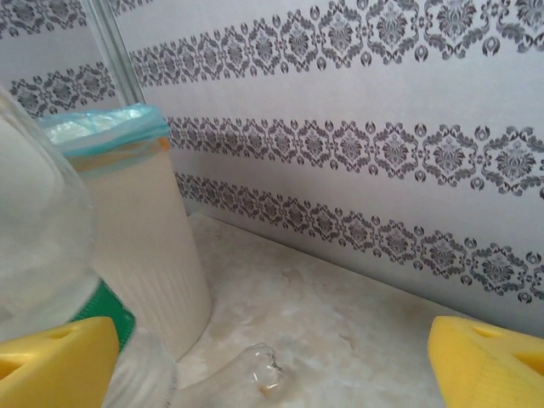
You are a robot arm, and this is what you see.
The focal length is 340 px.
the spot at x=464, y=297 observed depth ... 42.6 centimetres.
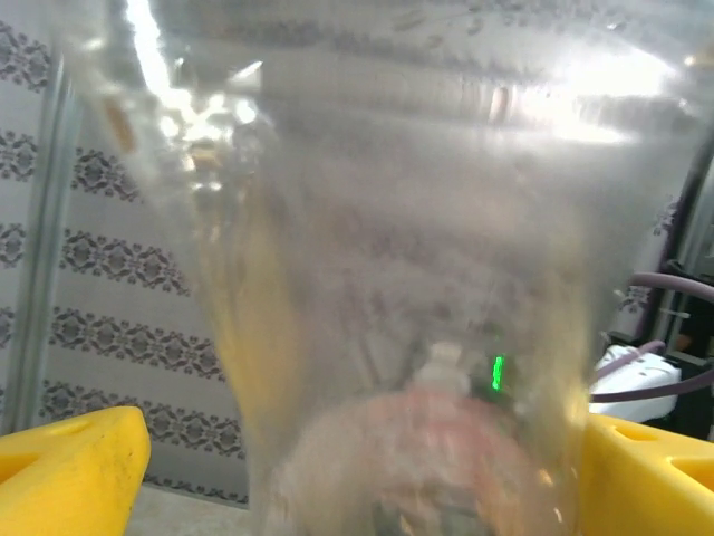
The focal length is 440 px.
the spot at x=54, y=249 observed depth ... 71.4 centimetres.
